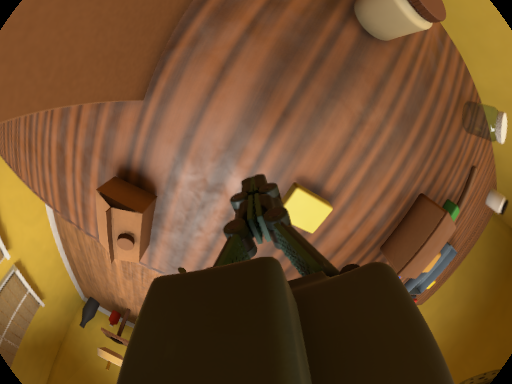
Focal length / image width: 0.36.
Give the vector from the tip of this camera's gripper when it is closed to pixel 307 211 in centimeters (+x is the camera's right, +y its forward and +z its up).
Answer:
(8.1, 10.9, -2.9)

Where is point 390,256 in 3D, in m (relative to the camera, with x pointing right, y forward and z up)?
(0.315, 0.328, -0.151)

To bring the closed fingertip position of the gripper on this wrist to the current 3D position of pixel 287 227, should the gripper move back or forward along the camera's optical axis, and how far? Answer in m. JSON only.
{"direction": "back", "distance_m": 0.075}

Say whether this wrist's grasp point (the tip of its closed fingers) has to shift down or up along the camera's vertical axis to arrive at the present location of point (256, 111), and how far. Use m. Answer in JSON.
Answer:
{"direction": "up", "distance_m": 0.114}

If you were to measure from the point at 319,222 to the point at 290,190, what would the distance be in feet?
0.253

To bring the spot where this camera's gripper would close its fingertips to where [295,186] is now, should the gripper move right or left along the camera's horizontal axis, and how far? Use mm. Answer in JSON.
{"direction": "right", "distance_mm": 59}

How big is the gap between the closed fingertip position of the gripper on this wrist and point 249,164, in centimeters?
10.8

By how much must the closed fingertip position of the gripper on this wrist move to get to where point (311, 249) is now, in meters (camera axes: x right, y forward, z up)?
(0.027, -0.088, -0.026)

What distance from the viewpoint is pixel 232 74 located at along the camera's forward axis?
0.212 meters

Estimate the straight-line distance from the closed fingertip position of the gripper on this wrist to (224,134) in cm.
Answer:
12.3

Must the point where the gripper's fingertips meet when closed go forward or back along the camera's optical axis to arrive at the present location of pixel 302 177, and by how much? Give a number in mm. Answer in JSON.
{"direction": "forward", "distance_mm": 111}

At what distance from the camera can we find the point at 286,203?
275 mm

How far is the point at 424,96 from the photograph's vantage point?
214 mm

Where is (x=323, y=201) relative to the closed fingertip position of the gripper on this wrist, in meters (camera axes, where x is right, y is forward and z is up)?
(0.108, 0.107, -0.013)

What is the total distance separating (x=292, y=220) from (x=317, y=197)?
55mm

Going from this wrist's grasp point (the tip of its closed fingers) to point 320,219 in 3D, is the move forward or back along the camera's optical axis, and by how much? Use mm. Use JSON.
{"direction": "forward", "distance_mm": 118}

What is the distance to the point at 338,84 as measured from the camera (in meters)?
0.219

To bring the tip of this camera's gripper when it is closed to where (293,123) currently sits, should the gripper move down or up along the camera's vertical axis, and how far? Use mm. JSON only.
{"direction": "up", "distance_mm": 100}

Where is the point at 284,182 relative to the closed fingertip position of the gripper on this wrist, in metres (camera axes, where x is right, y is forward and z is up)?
(0.044, 0.113, 0.017)

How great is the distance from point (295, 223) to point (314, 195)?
0.181 ft
